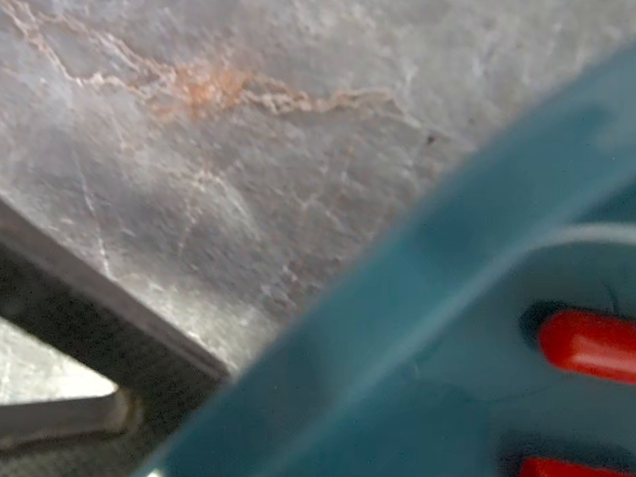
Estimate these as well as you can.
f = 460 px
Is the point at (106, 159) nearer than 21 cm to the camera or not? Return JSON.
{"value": true}

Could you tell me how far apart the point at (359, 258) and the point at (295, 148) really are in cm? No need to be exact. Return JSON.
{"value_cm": 2}

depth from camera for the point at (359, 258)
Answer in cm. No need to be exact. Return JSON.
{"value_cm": 9}

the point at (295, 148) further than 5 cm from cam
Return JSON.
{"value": true}

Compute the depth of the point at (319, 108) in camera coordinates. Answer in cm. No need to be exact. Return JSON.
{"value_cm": 9}

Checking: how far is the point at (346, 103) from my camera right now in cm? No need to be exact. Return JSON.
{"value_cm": 9}

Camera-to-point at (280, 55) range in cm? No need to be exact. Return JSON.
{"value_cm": 9}

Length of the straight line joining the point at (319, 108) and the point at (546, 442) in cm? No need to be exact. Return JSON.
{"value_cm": 7}

